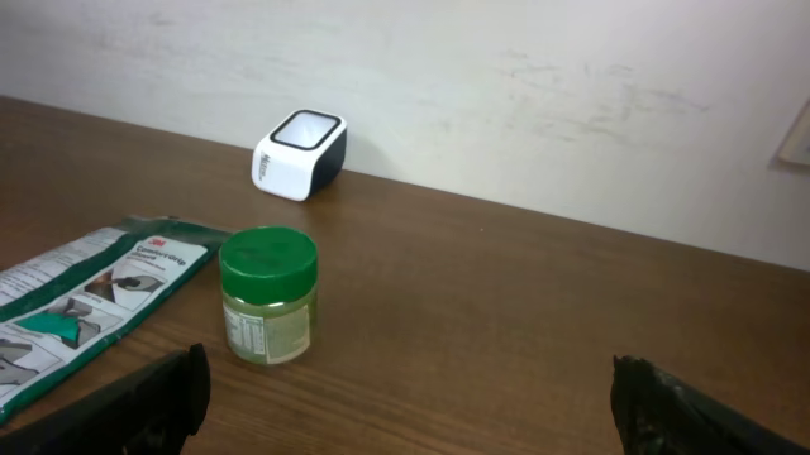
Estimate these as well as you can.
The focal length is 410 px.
Suppose the right side of the image were blacked out. Would the teal packet at (80, 295) be hidden?
[a] yes
[b] no
=> b
Sharing only one half of the picture, left or right, which half would mostly leave out the smooth green lid?
[a] left
[b] right
=> b
To bring the smooth green lid into the middle of the view after focusing on the teal packet at (80, 295), should I tell the operator to pan left or right?
[a] right
[b] left
=> a
